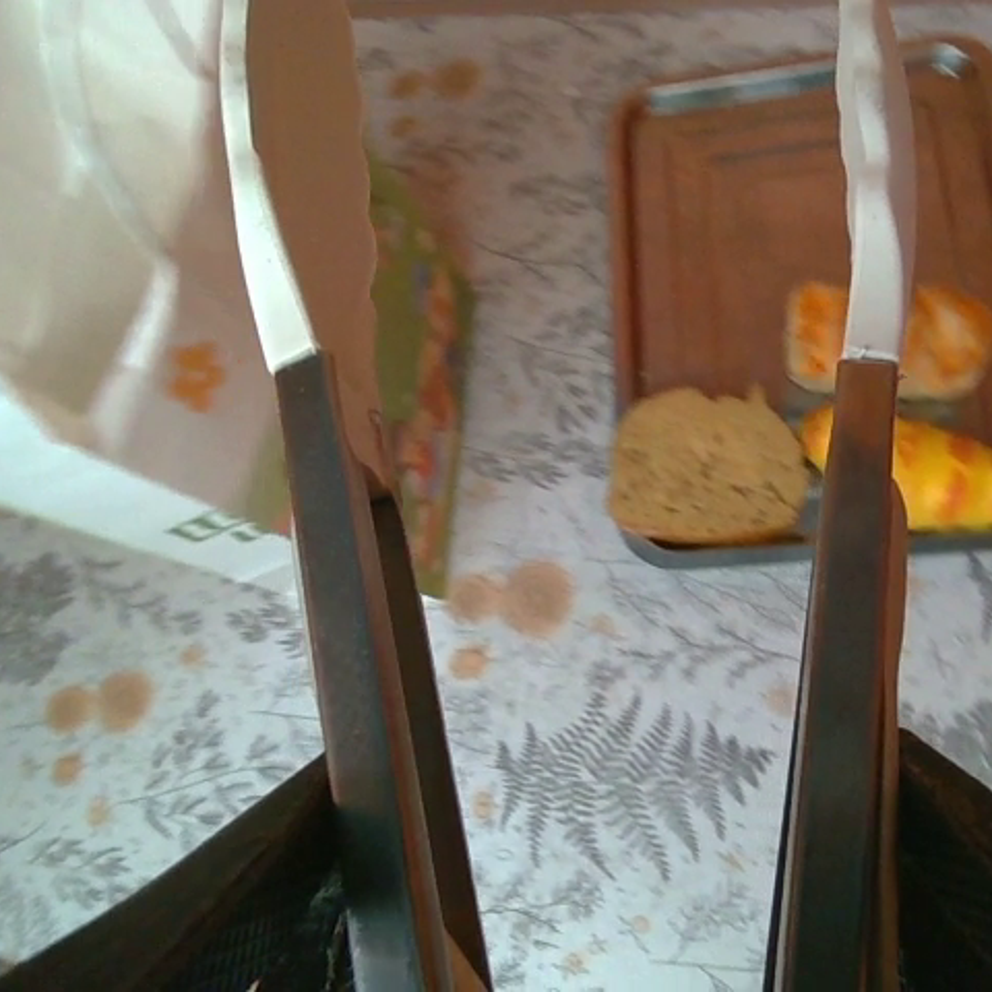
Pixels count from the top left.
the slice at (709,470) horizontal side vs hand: Right.
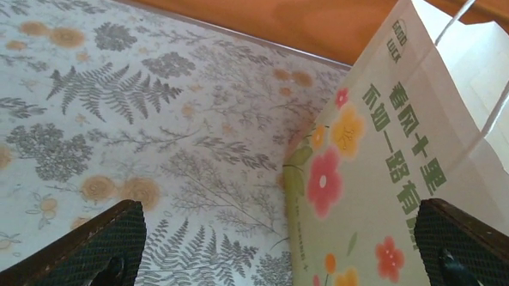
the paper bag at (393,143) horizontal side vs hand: Right.
